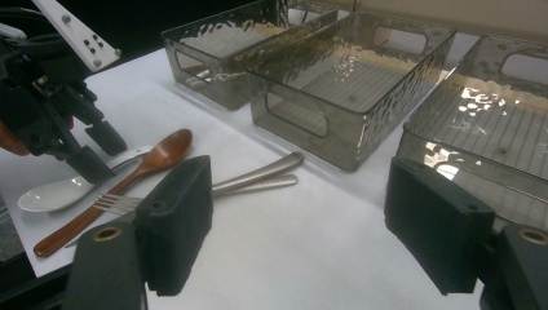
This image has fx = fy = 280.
Input: Checking: how far is the spot at pixel (500,106) from my camera right now?
A) 7.0 inches
B) 14.4 inches
C) 29.6 inches
Output: B)
Input: How far does the spot at pixel (392,195) sit from the spot at pixel (512,65)?
A) 5.9 inches
B) 3.6 inches
C) 16.0 inches
D) 9.7 inches
Output: C)
Input: How much farther from the camera is the spot at pixel (512,65) than the spot at pixel (70,133)?
A) 11.5 inches
B) 4.4 inches
C) 7.1 inches
D) 2.7 inches
Output: B)
Input: Find the distance between the spot at pixel (137,187) and the camera.
A) 34.6 inches
B) 59.5 inches
C) 20.1 inches
D) 11.7 inches
Output: D)
Input: From the camera's point of view, how much farther is the spot at pixel (442,111) than the spot at pixel (392,195)?
A) 18.1 inches
B) 9.8 inches
Output: B)
Input: Estimate the distance between the camera and the spot at pixel (259,173).
A) 11.4 inches
B) 4.5 inches
C) 7.2 inches
D) 2.8 inches
Output: A)
